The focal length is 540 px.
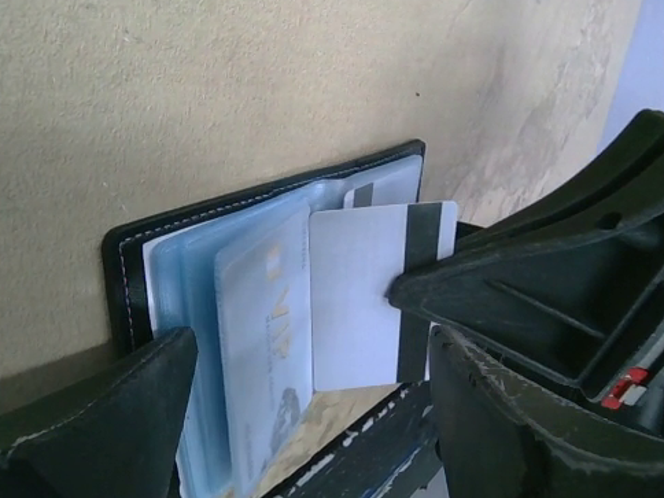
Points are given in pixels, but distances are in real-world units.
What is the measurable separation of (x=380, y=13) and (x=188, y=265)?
0.116 meters

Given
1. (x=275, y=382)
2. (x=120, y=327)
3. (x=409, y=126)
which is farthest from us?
(x=409, y=126)

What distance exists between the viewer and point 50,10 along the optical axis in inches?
4.06

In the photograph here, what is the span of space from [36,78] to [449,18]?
0.181 m

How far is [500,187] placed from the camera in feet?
1.206

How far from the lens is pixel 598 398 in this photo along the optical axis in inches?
7.74

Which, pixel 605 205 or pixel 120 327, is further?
pixel 605 205

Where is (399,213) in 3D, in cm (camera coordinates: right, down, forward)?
(2.4, -1.3, 19.2)

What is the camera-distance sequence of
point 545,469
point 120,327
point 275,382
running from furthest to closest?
point 275,382 → point 120,327 → point 545,469

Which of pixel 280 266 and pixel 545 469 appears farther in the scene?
pixel 280 266

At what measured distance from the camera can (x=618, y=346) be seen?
19.3 centimetres

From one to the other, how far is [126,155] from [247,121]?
0.040 metres

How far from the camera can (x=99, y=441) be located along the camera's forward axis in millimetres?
87

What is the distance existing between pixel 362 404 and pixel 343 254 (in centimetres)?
12.9

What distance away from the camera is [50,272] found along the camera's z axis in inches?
4.75

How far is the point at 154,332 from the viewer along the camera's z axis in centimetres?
14.2

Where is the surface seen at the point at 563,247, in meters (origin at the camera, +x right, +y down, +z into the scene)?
(0.081, -0.001, 0.186)

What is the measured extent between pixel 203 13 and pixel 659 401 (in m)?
0.402

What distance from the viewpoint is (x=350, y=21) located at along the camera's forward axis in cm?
17.8

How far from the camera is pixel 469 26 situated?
0.824 ft

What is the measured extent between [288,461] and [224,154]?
0.509 feet

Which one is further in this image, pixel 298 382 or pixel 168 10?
pixel 298 382

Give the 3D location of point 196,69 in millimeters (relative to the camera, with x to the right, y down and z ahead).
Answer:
(-34, -46, 135)
